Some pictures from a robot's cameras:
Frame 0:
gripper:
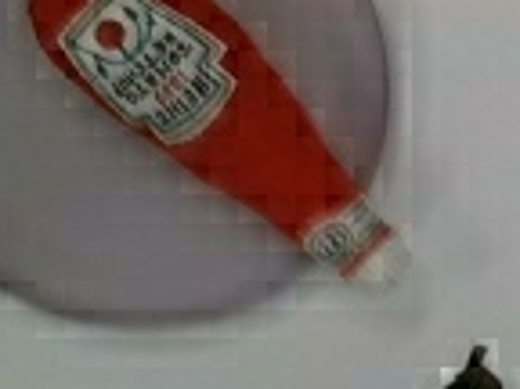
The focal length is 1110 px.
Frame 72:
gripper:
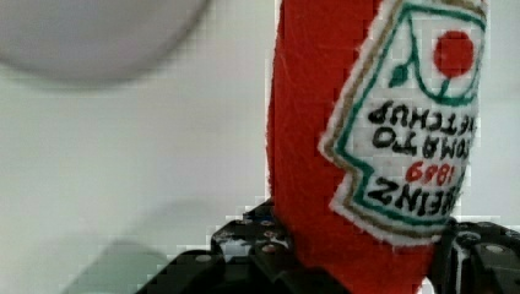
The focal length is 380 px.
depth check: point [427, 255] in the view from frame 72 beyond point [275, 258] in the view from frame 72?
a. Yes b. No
a. Yes
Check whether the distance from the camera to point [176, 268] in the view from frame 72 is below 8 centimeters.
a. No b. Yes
a. No
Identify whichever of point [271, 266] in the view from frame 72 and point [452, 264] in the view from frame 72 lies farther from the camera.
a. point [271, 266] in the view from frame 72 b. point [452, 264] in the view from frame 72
b. point [452, 264] in the view from frame 72
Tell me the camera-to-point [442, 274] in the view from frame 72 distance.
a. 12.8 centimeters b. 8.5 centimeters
a. 12.8 centimeters
